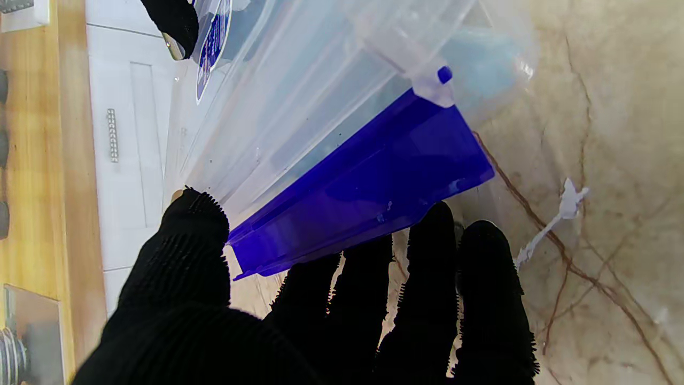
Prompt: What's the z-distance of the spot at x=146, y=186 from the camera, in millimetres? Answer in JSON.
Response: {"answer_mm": 402}

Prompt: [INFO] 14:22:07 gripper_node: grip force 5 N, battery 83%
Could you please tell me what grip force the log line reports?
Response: The log line reports a grip force of 5 N.

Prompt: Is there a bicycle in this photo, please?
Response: No, there is no bicycle in this photo.

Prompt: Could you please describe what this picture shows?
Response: A black-gloved hand is holding a clear plastic item with a blue strip above a beige, brown-veined surface, with white cabinet fronts and a wooden surface off to the side.

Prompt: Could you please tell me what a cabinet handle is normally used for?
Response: It is used for pulling a cabinet door or drawer open and pushing it closed.

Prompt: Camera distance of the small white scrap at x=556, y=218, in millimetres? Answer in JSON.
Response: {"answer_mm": 102}

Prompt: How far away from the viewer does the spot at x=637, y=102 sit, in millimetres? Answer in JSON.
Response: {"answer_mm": 85}

